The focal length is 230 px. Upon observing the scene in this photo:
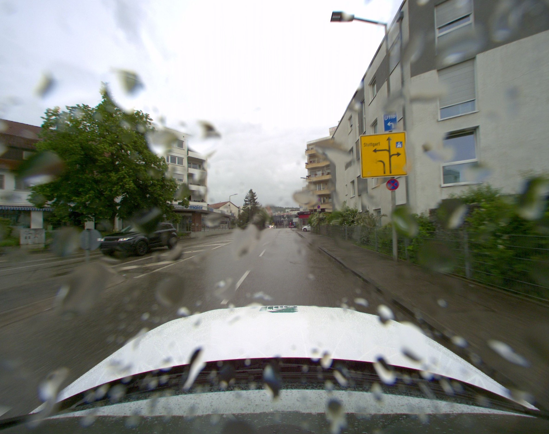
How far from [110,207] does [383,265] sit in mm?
21569

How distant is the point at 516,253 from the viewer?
4249 mm

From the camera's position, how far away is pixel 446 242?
21.5ft

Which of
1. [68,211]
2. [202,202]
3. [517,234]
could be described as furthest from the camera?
[202,202]

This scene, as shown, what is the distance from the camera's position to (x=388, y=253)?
8879 millimetres

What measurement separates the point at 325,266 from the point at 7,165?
102ft

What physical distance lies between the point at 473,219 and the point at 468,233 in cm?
44

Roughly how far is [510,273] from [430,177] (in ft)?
23.0

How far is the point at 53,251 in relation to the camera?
15.0m

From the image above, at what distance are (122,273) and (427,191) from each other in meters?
12.1

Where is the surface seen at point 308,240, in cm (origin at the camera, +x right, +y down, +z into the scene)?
(287, 195, 1921)

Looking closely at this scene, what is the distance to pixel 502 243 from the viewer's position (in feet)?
13.9

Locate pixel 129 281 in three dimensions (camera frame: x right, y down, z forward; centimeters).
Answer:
(-380, 166, 591)

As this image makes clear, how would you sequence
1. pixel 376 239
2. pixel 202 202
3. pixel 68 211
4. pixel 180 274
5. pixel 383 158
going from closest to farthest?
pixel 180 274, pixel 383 158, pixel 376 239, pixel 68 211, pixel 202 202

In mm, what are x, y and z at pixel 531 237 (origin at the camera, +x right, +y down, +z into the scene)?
(4463, 348, 3902)

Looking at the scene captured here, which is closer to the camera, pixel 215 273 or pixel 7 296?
pixel 7 296

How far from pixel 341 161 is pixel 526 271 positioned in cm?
540

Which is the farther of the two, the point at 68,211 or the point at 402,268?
the point at 68,211

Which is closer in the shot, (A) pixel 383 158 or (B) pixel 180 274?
(B) pixel 180 274

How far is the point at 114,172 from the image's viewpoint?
19.1 metres

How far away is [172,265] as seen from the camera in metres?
8.15

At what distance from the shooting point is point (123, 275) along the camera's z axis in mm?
6294

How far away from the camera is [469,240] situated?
5.01m
